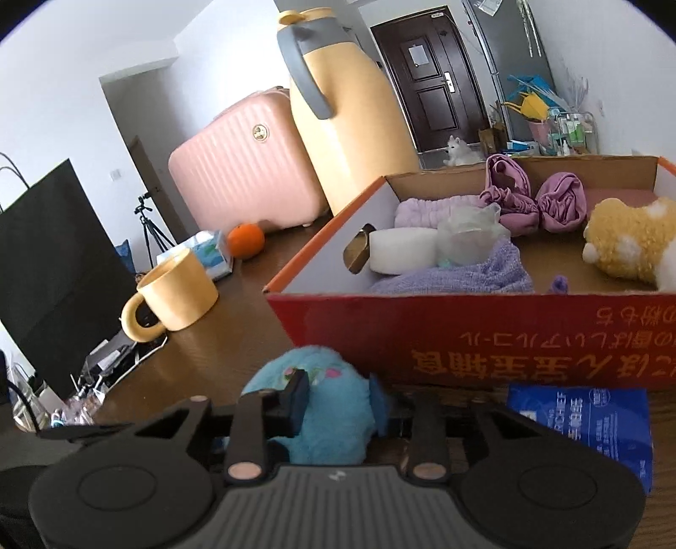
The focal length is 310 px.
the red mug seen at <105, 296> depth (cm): not in frame
point <551, 110> → point <84, 218> length (cm): 240
distance from camera to the blue packet seen at <587, 418> (cm): 10
red cardboard box pixel: <486, 338>
yellow mug (x, y): <178, 292>
